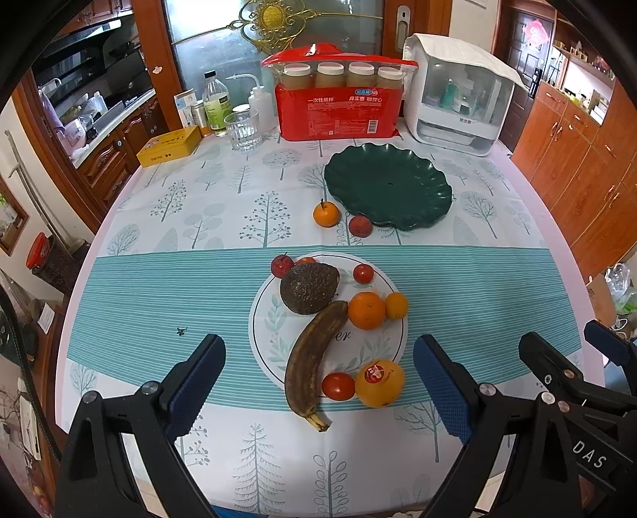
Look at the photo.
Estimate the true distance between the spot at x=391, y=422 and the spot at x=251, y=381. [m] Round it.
around 0.17m
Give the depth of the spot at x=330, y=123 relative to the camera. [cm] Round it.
around 49cm
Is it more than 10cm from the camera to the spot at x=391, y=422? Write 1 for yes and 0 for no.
1
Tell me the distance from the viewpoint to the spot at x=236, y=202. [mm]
around 428mm
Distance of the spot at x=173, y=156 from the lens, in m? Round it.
around 0.53m
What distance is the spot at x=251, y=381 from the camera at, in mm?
around 267mm
